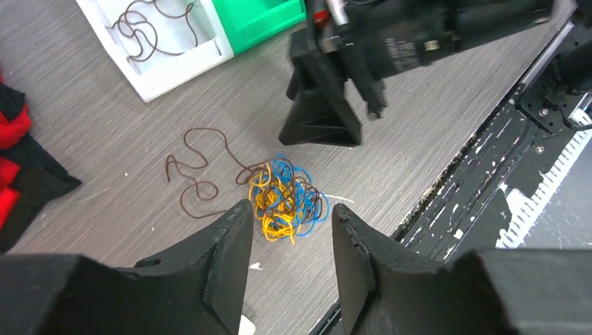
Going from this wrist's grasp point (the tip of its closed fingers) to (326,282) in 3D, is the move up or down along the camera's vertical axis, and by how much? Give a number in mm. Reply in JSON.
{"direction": "down", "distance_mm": 119}

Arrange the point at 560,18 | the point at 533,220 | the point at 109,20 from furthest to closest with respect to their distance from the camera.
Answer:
1. the point at 560,18
2. the point at 533,220
3. the point at 109,20

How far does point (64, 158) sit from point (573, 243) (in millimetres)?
664

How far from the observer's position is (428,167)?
0.406 metres

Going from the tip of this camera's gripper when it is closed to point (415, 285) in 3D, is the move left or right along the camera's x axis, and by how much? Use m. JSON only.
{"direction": "right", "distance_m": 0.021}

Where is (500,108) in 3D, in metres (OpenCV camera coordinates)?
(0.299, -0.089, 0.438)

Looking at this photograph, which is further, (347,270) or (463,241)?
(463,241)

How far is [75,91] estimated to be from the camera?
367 mm

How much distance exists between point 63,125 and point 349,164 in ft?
1.162

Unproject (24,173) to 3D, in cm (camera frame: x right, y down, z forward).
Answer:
(-30.9, 0.5, 33.9)

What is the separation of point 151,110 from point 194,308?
36.3 centimetres

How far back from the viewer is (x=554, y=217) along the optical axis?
411 millimetres

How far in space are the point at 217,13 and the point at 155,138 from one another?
16.4cm

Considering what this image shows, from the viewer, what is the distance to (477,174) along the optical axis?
412 millimetres

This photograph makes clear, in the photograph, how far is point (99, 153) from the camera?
0.359 metres

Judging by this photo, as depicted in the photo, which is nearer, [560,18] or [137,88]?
[137,88]

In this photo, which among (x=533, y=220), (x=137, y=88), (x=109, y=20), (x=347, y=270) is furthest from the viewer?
(x=533, y=220)

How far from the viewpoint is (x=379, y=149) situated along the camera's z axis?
0.402 m

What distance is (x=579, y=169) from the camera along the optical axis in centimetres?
43.0

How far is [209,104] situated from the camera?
385 millimetres

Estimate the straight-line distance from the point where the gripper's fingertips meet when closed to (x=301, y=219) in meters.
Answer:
0.223

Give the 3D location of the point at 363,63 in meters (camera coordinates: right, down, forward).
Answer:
(0.044, -0.069, 0.198)

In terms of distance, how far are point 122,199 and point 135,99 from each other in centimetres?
12.4

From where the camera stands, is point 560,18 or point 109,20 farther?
point 560,18

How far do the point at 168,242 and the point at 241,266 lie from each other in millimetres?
272

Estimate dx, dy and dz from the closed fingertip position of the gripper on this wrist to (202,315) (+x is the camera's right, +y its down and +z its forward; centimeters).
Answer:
(-1.9, 1.6, -7.9)

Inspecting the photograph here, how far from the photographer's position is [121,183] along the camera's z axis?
0.356m
